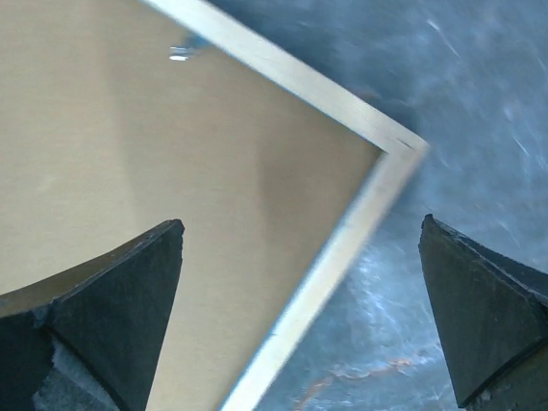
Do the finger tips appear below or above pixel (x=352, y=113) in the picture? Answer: In the picture, the finger tips are below pixel (x=352, y=113).
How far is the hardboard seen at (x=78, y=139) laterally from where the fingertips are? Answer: Estimate: 0.119 meters left.
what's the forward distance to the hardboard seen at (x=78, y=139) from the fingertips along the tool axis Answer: Something like 0.076 meters.
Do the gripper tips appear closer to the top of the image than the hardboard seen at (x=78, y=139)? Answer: No.
